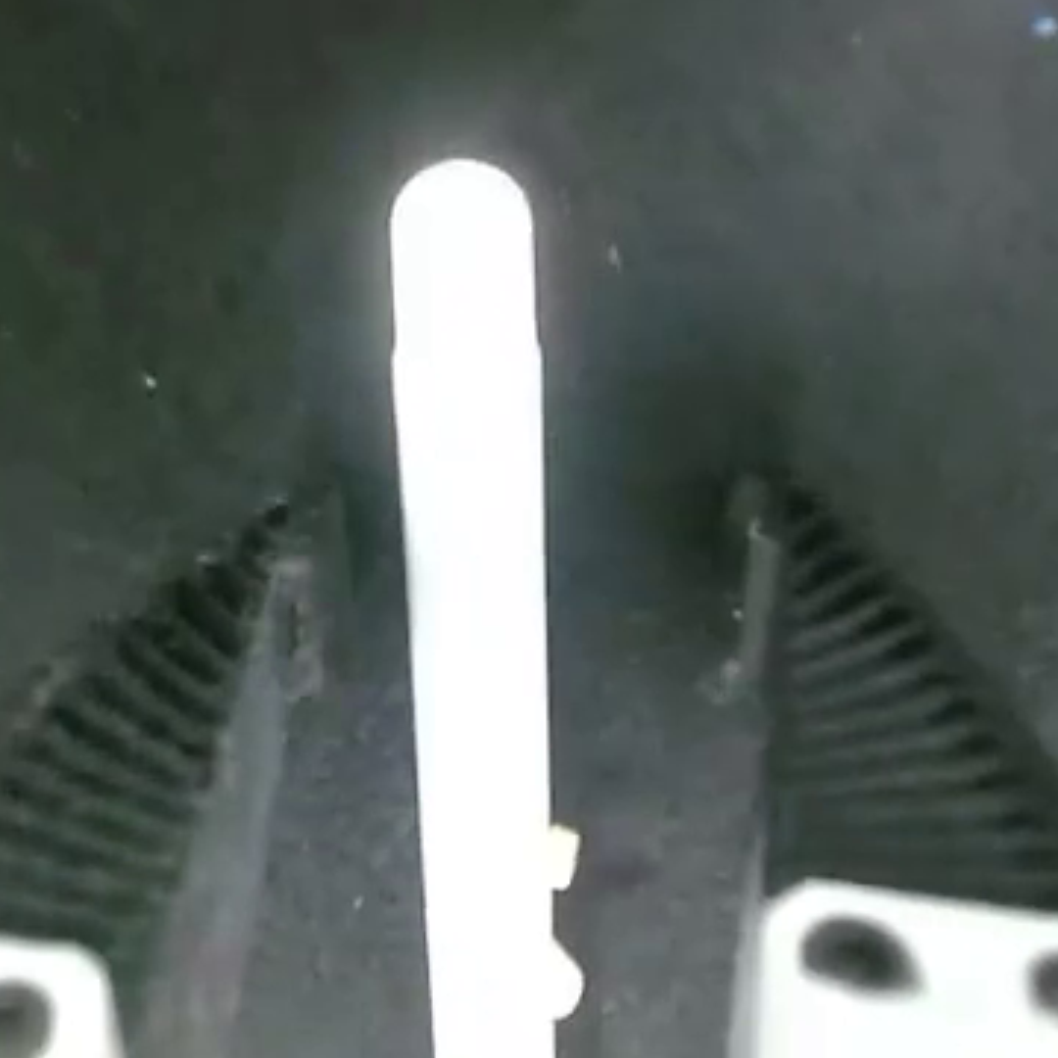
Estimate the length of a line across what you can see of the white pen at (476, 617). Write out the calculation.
True size ~ 1.3 cm
Edges: (409, 621), (544, 613)
Size in pixels = sqrt((544 - 409)**2 + (621 - 613)**2) = 135 px
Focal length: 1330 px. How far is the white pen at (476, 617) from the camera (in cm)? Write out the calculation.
Distance from the camera = focal length * true size / size in pixels = 1330 * 1.3 / 135 = 12.8 cm
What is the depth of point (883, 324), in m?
0.118
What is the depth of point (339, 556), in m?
0.122
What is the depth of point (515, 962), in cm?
14.7
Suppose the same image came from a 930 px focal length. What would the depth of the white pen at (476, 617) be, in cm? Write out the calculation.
Distance from the camera = focal length * true size / size in pixels = 930 * 1.3 / 135 = 9.0 cm
